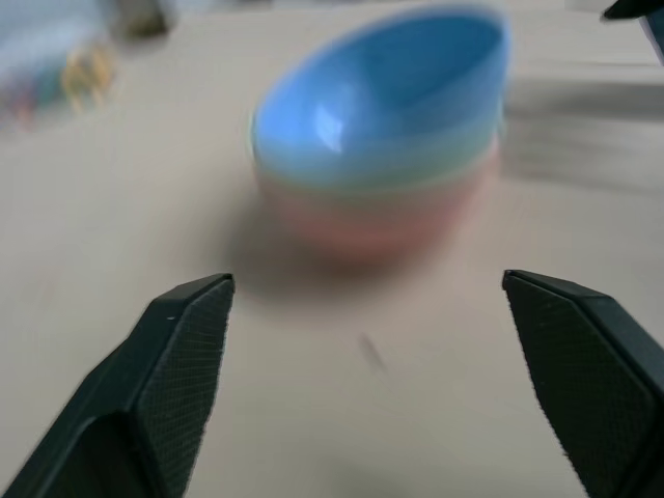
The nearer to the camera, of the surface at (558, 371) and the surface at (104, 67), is the surface at (558, 371).
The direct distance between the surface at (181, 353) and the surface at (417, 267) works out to 0.176 metres.
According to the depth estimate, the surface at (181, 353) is 0.068 metres from the camera.
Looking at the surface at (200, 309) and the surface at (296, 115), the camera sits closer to the surface at (200, 309).
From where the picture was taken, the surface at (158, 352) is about 0.062 metres away.
